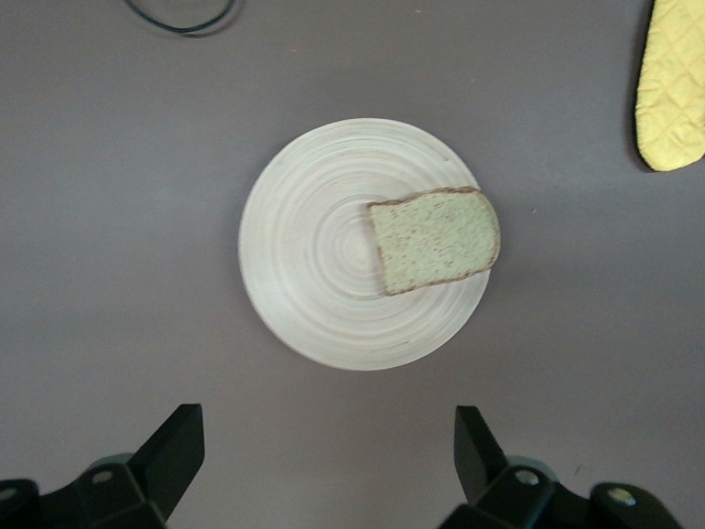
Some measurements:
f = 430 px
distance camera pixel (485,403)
About 587 millimeters.
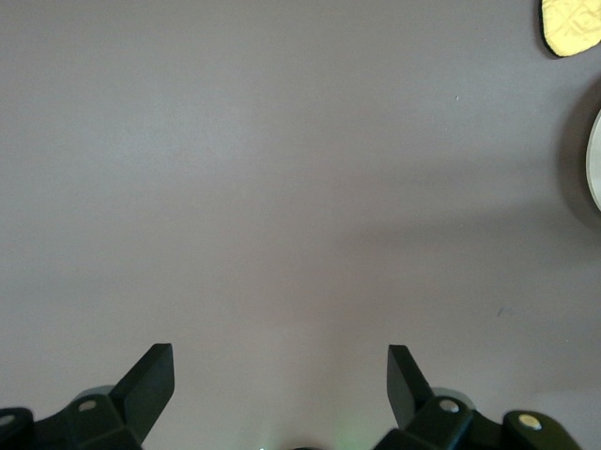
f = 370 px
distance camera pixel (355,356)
About 660 millimeters.
